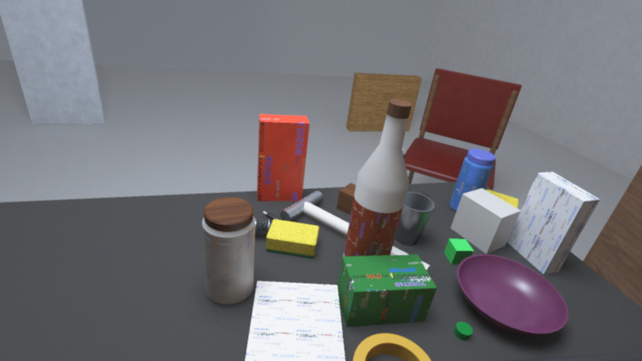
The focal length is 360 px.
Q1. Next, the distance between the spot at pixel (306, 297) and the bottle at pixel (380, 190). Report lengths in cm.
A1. 19.5

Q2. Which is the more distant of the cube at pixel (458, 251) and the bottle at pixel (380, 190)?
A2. cube

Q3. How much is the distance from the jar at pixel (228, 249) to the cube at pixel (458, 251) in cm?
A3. 41.1

